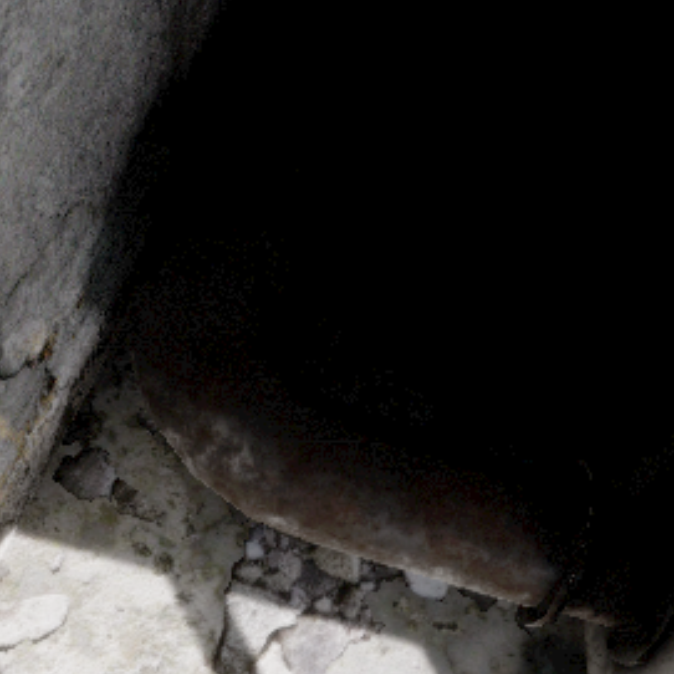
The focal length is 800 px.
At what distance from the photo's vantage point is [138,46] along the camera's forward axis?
358 centimetres

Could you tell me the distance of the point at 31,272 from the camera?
129 inches

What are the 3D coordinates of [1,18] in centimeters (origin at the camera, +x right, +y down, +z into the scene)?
(-86, -84, 255)

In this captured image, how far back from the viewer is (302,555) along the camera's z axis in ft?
13.4

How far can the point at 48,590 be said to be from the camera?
12.7 feet

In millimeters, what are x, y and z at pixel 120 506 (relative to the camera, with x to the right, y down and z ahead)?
(-994, 856, 4107)

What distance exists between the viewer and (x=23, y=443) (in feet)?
12.3

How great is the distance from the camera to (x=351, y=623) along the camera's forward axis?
394 centimetres

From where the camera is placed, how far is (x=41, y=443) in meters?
3.97

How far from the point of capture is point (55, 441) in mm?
4160

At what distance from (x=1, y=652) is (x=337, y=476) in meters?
1.81

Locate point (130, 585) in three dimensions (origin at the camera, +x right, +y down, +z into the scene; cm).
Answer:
(-92, 120, 393)

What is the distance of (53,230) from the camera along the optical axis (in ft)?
11.0
